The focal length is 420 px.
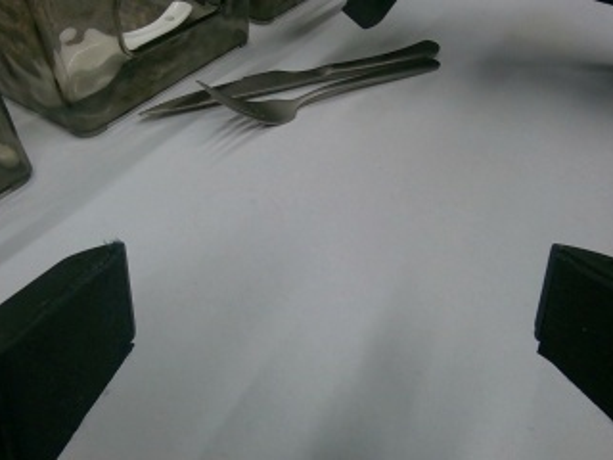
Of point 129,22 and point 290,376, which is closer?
point 290,376

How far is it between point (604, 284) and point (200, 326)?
4.90 inches

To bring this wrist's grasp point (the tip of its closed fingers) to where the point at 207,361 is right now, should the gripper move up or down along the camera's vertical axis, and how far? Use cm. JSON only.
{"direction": "down", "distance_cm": 3.8}

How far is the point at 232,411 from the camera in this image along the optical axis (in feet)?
0.443

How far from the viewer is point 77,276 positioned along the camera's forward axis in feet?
0.231

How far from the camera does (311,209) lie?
19.8 centimetres

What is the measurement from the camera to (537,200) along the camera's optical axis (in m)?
0.224

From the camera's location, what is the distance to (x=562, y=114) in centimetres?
28.8

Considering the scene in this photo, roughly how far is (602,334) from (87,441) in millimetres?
136

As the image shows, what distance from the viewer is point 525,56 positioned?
34.1cm

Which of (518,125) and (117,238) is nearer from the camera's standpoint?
(117,238)

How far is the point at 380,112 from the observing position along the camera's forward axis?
261mm

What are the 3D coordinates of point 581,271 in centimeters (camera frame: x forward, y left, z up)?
(7.2, -4.7, -0.7)

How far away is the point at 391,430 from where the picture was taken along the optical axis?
0.452 feet

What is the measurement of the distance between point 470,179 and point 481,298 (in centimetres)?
7.7

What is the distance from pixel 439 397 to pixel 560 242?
112mm

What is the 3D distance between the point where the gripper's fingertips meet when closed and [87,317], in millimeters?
62

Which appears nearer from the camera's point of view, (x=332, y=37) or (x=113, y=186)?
(x=113, y=186)

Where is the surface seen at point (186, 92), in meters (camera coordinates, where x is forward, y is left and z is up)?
(0.247, 0.072, 0.082)

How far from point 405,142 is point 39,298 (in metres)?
0.212

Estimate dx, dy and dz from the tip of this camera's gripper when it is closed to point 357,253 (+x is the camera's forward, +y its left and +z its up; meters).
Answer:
(0.071, -0.015, -0.003)

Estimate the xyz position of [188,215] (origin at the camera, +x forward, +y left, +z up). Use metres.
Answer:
(0.186, 0.053, 0.006)

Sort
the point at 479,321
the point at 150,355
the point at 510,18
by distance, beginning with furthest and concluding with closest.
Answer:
the point at 510,18, the point at 479,321, the point at 150,355

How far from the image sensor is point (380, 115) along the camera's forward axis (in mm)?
257

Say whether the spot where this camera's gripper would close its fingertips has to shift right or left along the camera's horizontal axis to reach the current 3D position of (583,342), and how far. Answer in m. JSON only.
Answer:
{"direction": "right", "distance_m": 0.041}

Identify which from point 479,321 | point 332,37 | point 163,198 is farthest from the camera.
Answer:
point 332,37

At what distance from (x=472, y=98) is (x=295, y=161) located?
0.480ft
